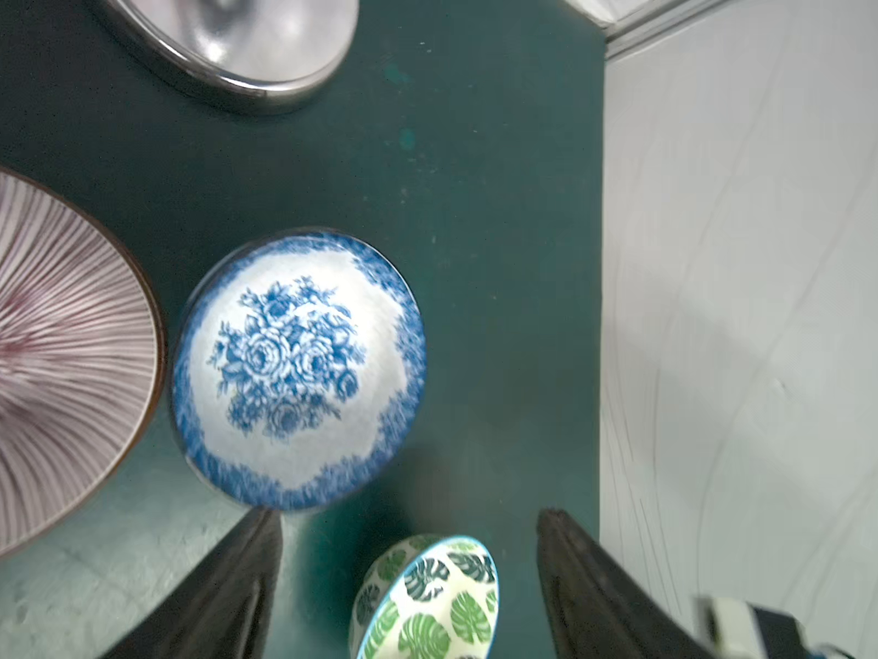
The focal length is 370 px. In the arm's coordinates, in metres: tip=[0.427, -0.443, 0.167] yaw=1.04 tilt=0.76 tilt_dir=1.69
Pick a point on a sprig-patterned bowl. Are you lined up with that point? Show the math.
Sprig-patterned bowl: pixel (428, 596)
Where the gripper would land if it went straight down: (289, 432)
Error right in the picture ≈ 0.098 m
Error up in the picture ≈ -0.127 m
Picture right, in the arm's axes = (cos(yaw), sin(yaw)) = (cos(1.04), sin(1.04)) = (0.506, 0.862)
Picture up, in the arm's axes = (-sin(yaw), cos(yaw)) = (-0.862, 0.506)
Move = error right × picture right + error up × picture up = 0.098 × (0.506, 0.862) + (-0.127) × (-0.862, 0.506) = (0.159, 0.020) m
Target = tip + move = (0.427, -0.443) + (0.159, 0.020) = (0.586, -0.423) m
Length of the move = √(0.159² + 0.020²) = 0.160 m
Lined up (within 0.02 m)? 0.160 ≥ 0.02, so no
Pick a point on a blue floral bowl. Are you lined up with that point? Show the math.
Blue floral bowl: pixel (300, 358)
Where the gripper would land if it went straight down: (289, 432)
Error right in the picture ≈ 0.005 m
Error up in the picture ≈ 0.032 m
Picture right, in the arm's axes = (cos(yaw), sin(yaw)) = (cos(1.04), sin(1.04)) = (0.506, 0.862)
Picture up, in the arm's axes = (-sin(yaw), cos(yaw)) = (-0.862, 0.506)
Move = error right × picture right + error up × picture up = 0.005 × (0.506, 0.862) + 0.032 × (-0.862, 0.506) = (-0.025, 0.021) m
Target = tip + move = (0.427, -0.443) + (-0.025, 0.021) = (0.402, -0.422) m
Length of the move = √((-0.025)² + 0.021²) = 0.033 m
Lined up (within 0.02 m)? 0.033 ≥ 0.02, so no
